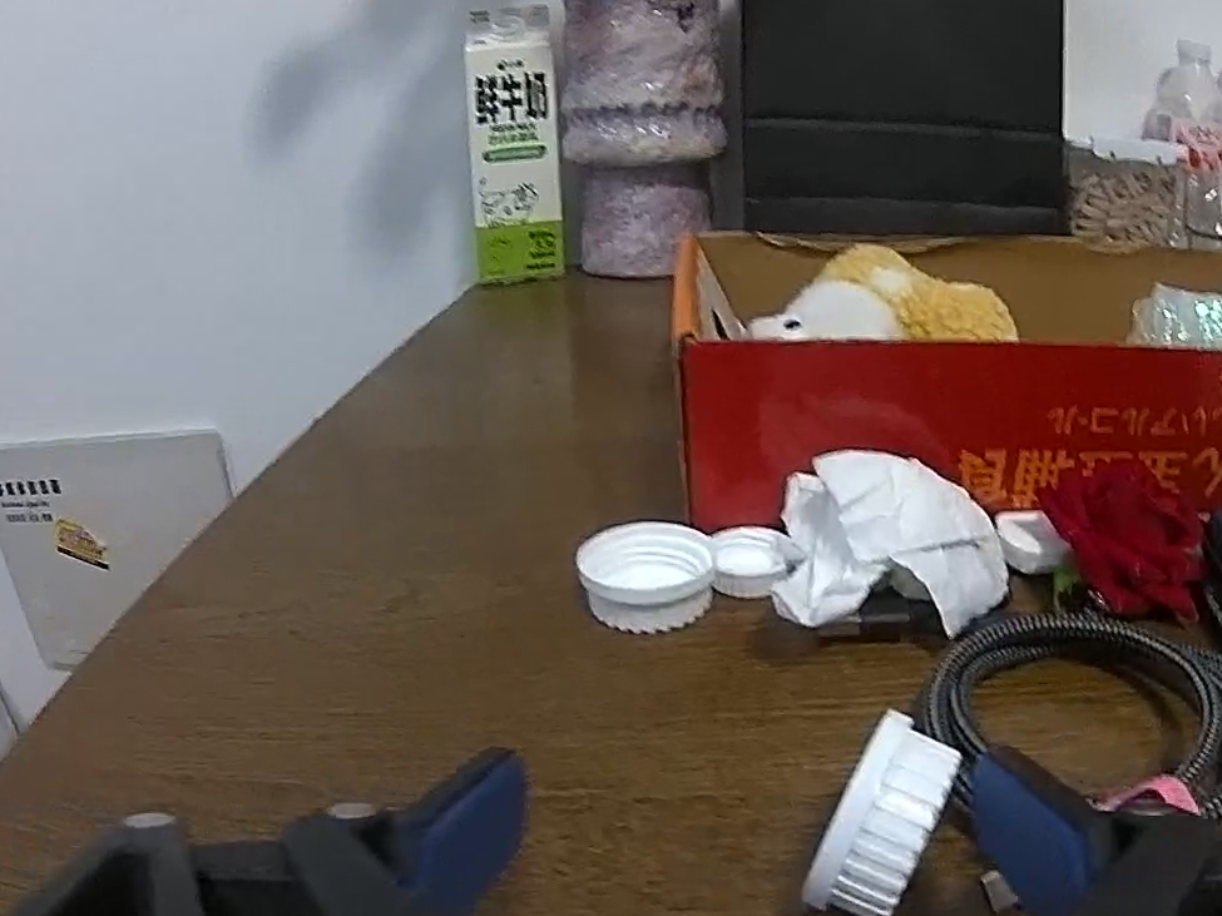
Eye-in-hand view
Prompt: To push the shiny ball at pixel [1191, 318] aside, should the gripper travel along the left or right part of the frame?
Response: Right.

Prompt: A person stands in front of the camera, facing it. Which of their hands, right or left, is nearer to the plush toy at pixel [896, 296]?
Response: Left.

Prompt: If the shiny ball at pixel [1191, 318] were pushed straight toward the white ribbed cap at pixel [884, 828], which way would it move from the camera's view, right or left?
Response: Left.

